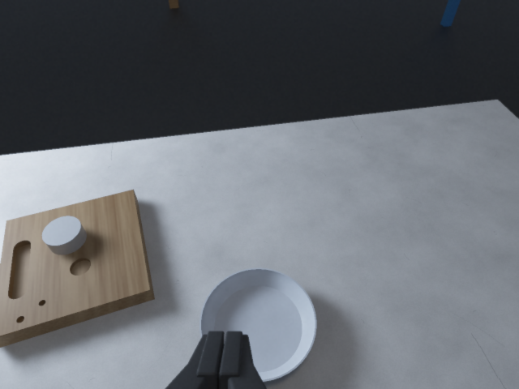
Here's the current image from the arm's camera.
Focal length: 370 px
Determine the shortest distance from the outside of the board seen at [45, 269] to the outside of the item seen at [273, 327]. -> About 4 cm
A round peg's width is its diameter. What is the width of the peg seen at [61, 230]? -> About 3 cm
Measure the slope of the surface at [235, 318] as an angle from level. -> About 0 degrees
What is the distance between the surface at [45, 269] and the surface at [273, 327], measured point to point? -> About 19 cm
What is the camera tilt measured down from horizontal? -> About 48 degrees
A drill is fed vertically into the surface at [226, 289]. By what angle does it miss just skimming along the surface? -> About 39 degrees
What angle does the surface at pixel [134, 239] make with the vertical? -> About 90 degrees
